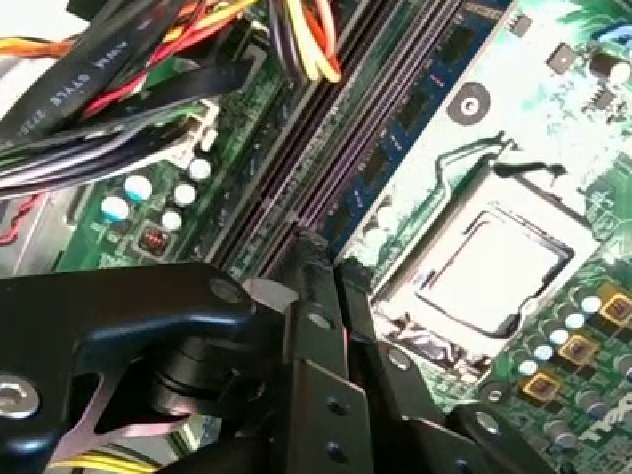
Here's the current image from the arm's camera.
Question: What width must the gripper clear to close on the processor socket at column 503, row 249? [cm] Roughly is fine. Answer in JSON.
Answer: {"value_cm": 5}

